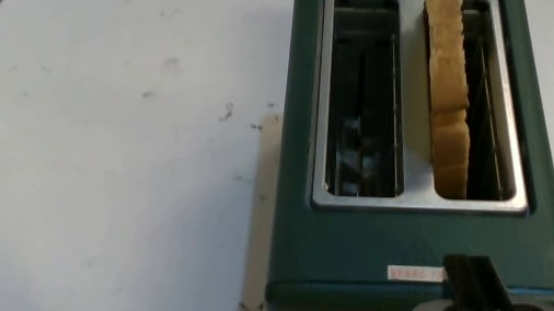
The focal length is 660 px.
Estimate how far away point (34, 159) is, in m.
0.487
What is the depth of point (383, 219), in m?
0.280
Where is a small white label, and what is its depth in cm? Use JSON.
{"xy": [414, 272], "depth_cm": 26.7}
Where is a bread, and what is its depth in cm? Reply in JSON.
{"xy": [447, 91], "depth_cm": 27.1}
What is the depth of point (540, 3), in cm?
59.1
